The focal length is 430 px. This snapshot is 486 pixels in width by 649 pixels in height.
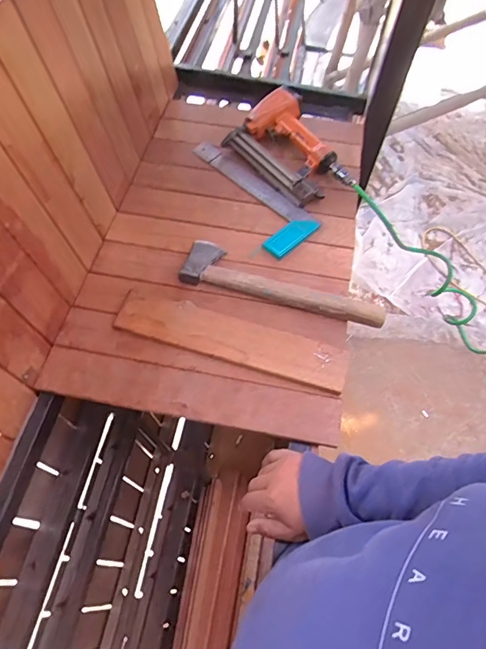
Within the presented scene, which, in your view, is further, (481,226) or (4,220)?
(481,226)

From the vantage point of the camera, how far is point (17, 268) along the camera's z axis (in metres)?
0.526

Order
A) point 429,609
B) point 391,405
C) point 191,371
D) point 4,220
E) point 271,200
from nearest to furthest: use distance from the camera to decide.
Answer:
point 429,609, point 4,220, point 191,371, point 271,200, point 391,405

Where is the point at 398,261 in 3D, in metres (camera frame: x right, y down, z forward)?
(0.653, -0.263, 1.786)

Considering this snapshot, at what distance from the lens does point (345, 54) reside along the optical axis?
210.3 centimetres

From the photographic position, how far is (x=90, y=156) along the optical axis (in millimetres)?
653

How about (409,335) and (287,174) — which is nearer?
(287,174)

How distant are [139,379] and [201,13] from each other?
3.279 ft

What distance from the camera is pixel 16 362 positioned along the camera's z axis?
0.539m

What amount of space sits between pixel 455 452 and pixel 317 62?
2.165 metres

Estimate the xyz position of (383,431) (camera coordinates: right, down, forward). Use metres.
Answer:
(0.454, 0.346, 1.380)

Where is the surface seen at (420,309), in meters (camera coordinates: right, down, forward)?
(0.693, -0.060, 1.660)

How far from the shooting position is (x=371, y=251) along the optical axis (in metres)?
1.829

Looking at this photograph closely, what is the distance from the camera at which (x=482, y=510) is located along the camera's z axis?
248 millimetres

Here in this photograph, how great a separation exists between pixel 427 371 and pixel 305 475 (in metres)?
1.193

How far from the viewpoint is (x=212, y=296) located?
64.5cm

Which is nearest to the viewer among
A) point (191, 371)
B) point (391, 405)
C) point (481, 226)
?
point (191, 371)

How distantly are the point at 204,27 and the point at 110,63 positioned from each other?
1.888 feet

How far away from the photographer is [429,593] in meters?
0.220

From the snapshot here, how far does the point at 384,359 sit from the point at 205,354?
109.9cm

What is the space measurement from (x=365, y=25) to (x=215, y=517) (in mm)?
1914

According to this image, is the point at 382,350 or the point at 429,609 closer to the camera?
the point at 429,609

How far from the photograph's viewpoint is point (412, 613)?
0.719ft
